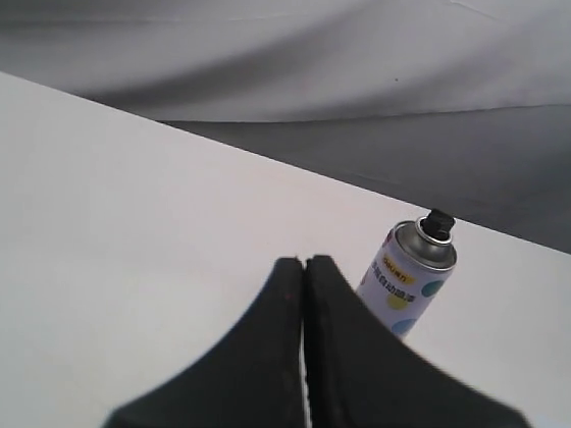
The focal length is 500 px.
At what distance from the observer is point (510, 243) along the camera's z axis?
2.352 ft

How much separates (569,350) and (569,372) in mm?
36

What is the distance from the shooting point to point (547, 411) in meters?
0.503

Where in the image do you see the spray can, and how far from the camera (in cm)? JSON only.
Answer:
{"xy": [413, 276], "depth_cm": 40.4}

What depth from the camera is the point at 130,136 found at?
0.627 meters

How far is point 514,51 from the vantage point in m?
0.827

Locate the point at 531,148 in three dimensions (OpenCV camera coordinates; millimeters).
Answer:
(470, -126, 945)

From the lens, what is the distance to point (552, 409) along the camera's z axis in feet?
1.664

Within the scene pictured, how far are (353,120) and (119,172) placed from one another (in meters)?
0.484

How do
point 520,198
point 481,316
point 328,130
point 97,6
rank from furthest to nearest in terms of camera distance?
1. point 520,198
2. point 328,130
3. point 97,6
4. point 481,316

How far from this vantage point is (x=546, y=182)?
3.263 feet

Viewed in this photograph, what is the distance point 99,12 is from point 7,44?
0.575ft

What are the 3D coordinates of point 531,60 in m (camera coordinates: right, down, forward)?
(0.420, -0.262, 0.836)

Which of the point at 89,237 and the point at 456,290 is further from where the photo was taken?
the point at 456,290

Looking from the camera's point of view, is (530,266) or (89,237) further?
(530,266)

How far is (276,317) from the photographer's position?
0.097m

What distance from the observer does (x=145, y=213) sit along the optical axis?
536 millimetres

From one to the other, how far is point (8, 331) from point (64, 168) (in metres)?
0.206
